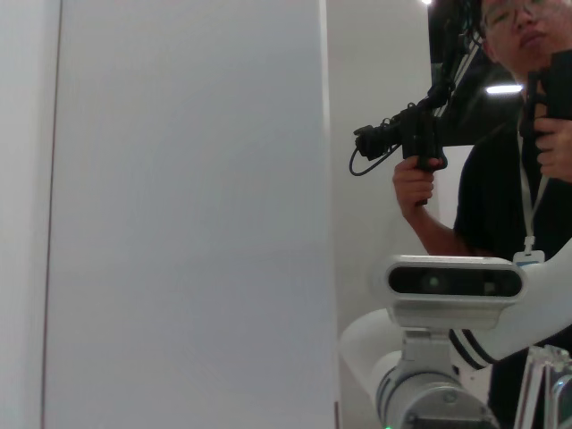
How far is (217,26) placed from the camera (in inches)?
30.81

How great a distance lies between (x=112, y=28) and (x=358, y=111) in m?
1.01

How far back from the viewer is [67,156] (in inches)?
30.82

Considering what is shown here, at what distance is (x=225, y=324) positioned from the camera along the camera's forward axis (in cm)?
72.8

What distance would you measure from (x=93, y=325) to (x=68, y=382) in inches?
3.23

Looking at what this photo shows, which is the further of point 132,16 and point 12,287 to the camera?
point 132,16

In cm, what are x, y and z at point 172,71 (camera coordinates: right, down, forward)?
(-15.3, -20.7, 78.1)

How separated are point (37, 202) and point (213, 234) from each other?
24.3 centimetres

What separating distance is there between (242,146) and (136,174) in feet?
0.51

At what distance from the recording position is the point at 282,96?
759 millimetres

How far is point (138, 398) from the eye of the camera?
0.73 meters

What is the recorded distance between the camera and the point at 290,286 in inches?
28.53

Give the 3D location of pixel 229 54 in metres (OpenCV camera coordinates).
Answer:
(-0.072, -0.231, 0.775)

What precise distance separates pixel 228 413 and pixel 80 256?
29.5cm

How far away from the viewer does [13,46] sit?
70.9 cm

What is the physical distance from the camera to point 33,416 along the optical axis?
71.9cm

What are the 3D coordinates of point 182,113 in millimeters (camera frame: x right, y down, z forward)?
(-138, -147, 772)

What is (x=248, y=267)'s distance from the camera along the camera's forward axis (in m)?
0.73

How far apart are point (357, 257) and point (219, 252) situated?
0.83 m
